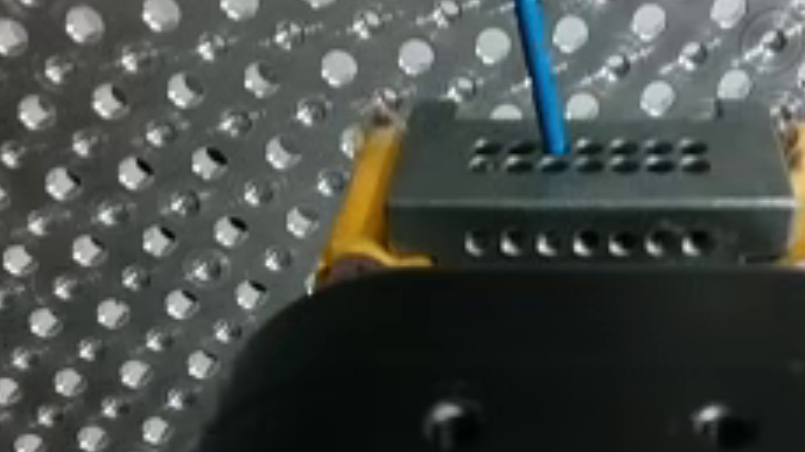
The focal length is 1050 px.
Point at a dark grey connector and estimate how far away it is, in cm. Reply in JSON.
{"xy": [596, 176], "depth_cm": 11.4}
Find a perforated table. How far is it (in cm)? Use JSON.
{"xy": [26, 82], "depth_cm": 27.1}
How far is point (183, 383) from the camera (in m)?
0.31
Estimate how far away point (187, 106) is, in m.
0.27
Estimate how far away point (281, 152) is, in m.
0.28
